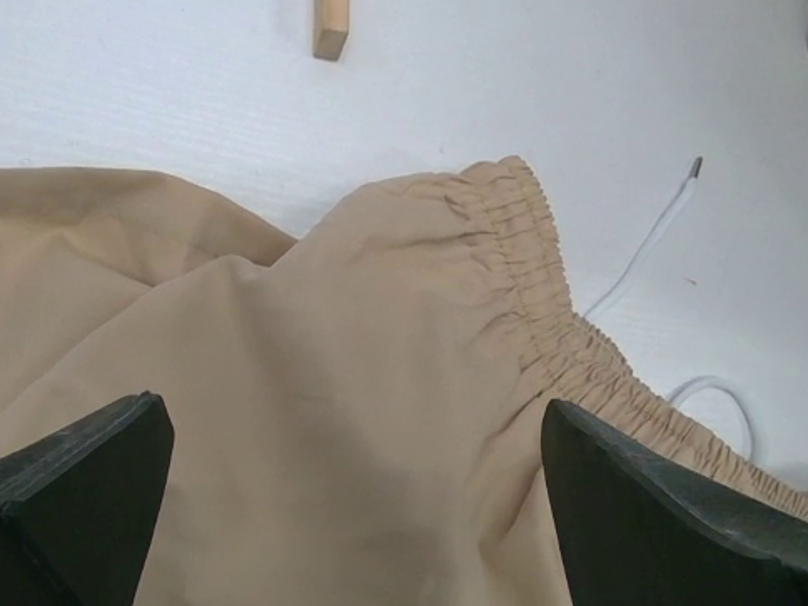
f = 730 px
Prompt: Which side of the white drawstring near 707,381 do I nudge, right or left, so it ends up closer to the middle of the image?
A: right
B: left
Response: A

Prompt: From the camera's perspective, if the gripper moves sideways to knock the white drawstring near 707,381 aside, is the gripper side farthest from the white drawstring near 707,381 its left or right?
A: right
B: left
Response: B

